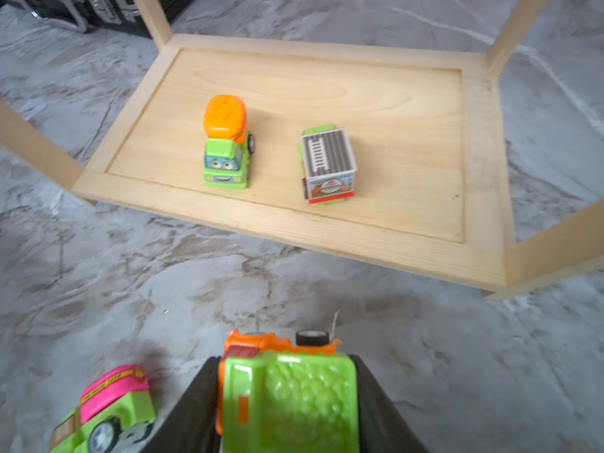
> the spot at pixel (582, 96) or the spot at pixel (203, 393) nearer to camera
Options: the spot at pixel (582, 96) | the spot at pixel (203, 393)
the spot at pixel (203, 393)
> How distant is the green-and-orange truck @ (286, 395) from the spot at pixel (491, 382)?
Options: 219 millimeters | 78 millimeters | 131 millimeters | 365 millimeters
131 millimeters
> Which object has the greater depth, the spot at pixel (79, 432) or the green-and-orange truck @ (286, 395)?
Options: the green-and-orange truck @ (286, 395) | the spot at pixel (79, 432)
the spot at pixel (79, 432)
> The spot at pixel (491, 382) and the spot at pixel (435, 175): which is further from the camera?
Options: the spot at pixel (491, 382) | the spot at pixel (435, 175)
the spot at pixel (435, 175)
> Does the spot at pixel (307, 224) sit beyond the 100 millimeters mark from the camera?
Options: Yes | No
Yes
